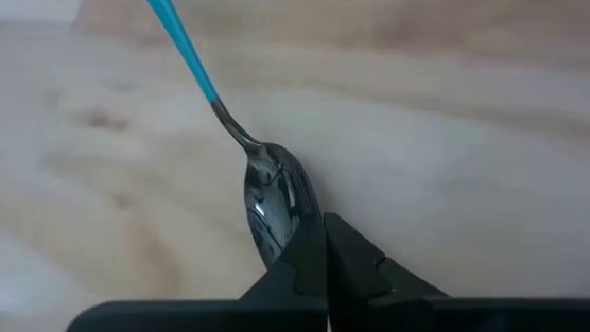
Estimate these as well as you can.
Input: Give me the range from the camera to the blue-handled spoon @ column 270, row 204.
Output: 114 mm
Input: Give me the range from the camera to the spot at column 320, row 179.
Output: 125 mm
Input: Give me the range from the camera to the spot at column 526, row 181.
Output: 100 mm
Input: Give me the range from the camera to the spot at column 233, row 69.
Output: 148 mm
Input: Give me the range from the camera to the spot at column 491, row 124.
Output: 106 mm
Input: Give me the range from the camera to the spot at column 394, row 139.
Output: 117 mm
